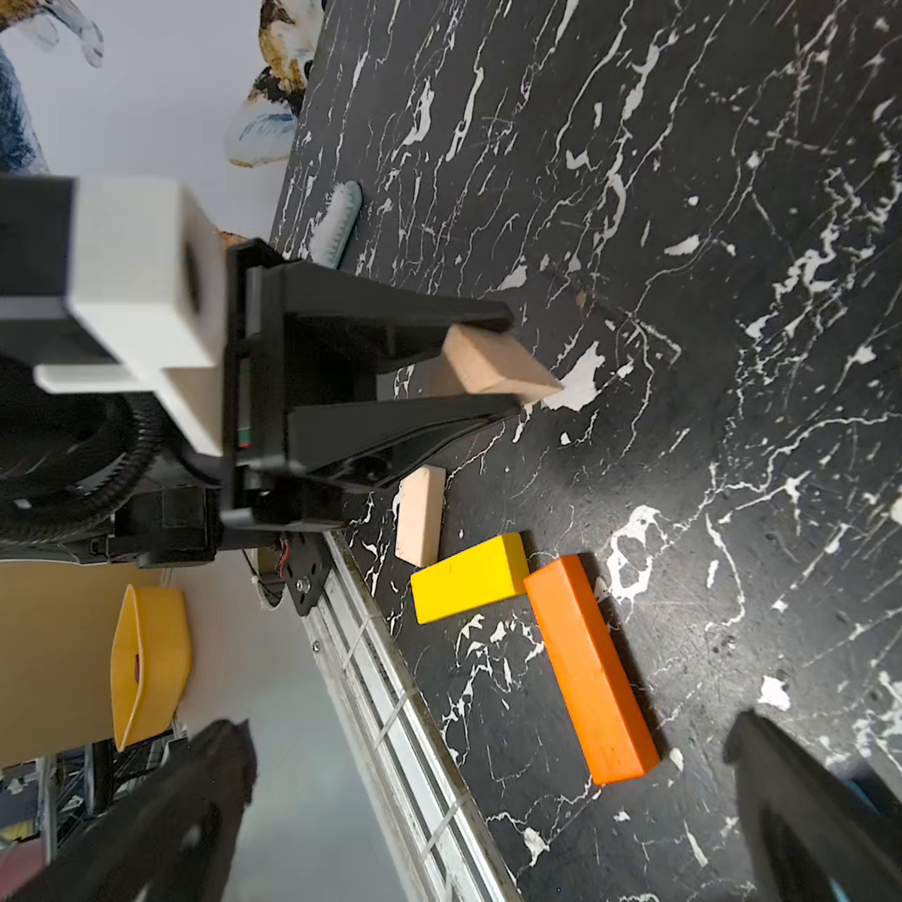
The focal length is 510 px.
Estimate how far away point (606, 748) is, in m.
0.22
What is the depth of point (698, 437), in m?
0.21
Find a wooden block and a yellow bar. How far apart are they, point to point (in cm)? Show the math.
Wooden block: at (610, 724), depth ≈ 21.6 cm
Yellow bar: at (479, 577), depth ≈ 28.0 cm
Difference across the image ≈ 7.3 cm
Depth difference = 28.0 - 21.6 = 6.4 cm
Distance = sqrt(difference across the image^2 + depth difference^2) = sqrt(7.3^2 + 6.4^2) = 9.7 cm
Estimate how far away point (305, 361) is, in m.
0.18
